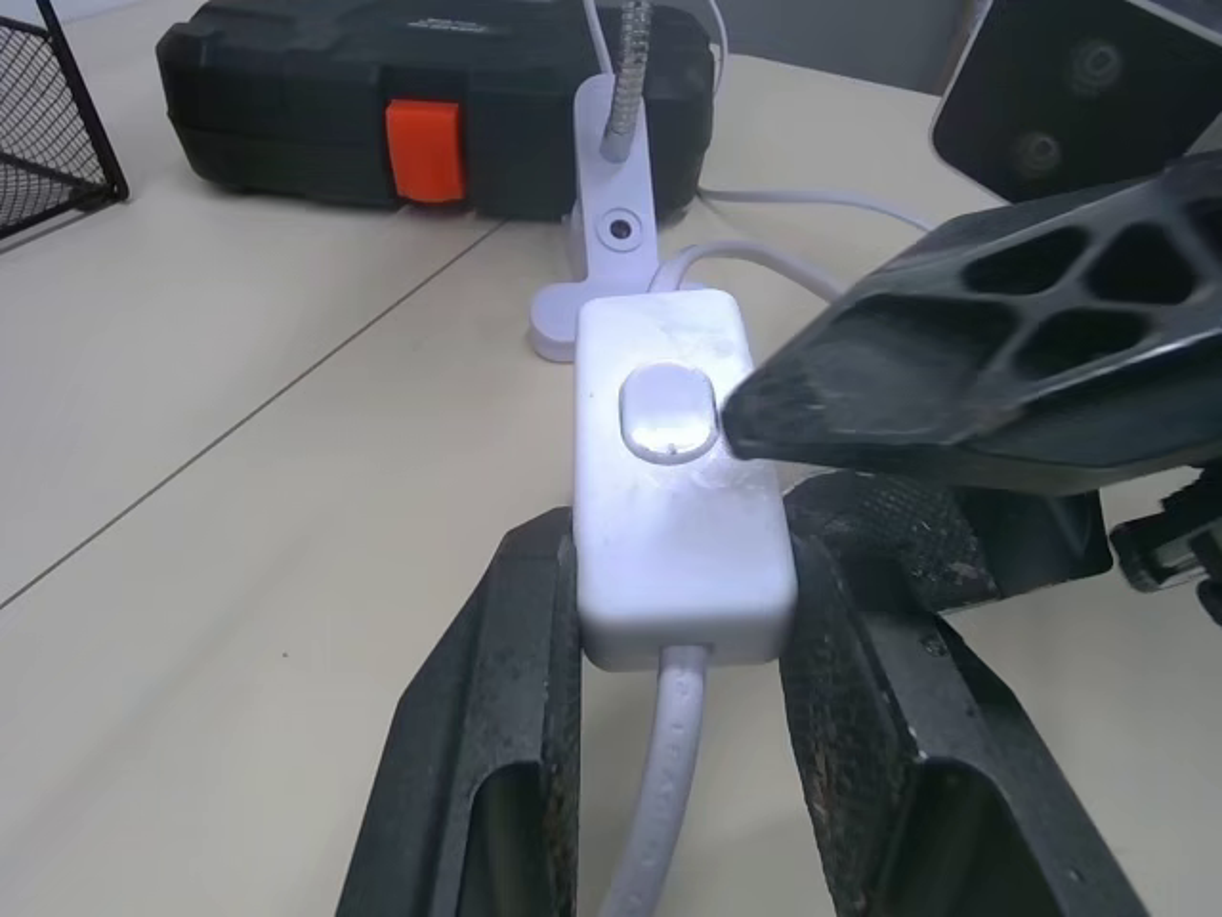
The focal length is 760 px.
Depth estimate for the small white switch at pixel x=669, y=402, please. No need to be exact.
9 cm
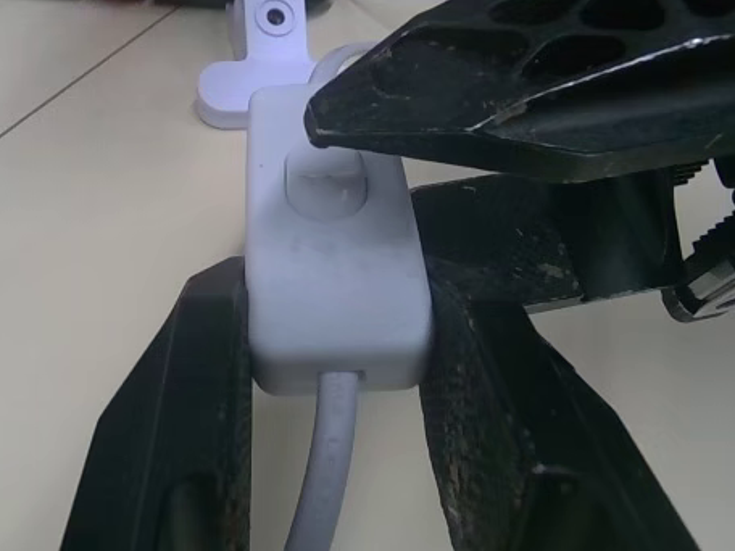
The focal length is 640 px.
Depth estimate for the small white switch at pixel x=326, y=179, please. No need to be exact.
9 cm
